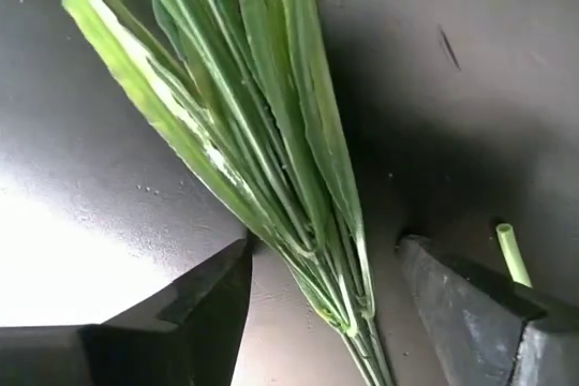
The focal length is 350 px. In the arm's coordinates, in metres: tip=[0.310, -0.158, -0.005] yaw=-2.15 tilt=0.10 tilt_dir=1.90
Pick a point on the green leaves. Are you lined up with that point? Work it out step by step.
Green leaves: pixel (267, 139)
Spot straight below the gripper: (340, 252)
Error right in the picture: about -0.020 m
Error up in the picture: about 0.037 m
Picture right, in the arm's axes = (cos(yaw), sin(yaw)) = (cos(-2.15), sin(-2.15)) = (-0.547, -0.837)
Picture up, in the arm's axes = (-sin(yaw), cos(yaw)) = (0.837, -0.547)
Move = error right * picture right + error up * picture up = -0.020 * (-0.547, -0.837) + 0.037 * (0.837, -0.547) = (0.042, -0.003) m
Target = tip + move = (0.310, -0.158) + (0.042, -0.003) = (0.352, -0.161) m
Distance to move = sqrt(0.042^2 + (-0.003)^2) = 0.042 m
Lined up (within 0.02 m)? 0.042 >= 0.02, so no
